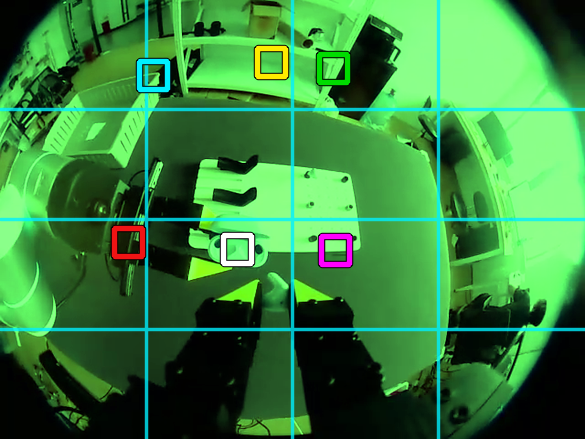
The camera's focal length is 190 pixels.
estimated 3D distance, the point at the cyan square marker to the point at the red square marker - 42.3 cm
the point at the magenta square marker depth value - 32.4 cm
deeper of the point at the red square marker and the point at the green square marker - the point at the green square marker
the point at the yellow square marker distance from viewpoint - 144.8 cm
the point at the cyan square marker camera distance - 29.3 cm
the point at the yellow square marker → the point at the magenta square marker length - 189.7 cm
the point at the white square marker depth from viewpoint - 15.4 cm
